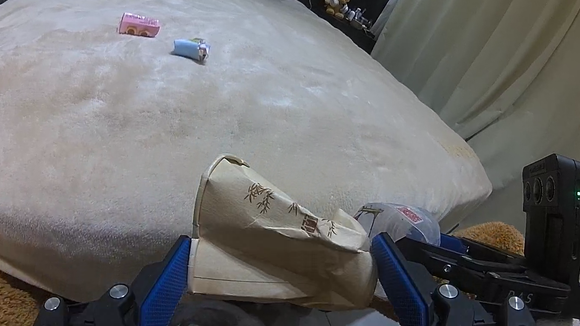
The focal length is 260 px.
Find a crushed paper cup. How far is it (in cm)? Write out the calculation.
Location: (280, 248)
Edge pixels: (193, 223), (370, 243)
Size in the image = √((370 − 193)² + (243 − 223)²) = 178 px
Real size ≈ 7.5 cm
Distance from the camera = focal length × real size ÷ size in the image = 260 × 7.5 ÷ 178 = 11.0 cm
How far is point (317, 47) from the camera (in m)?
0.69
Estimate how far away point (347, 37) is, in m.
1.18
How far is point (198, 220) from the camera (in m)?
0.10
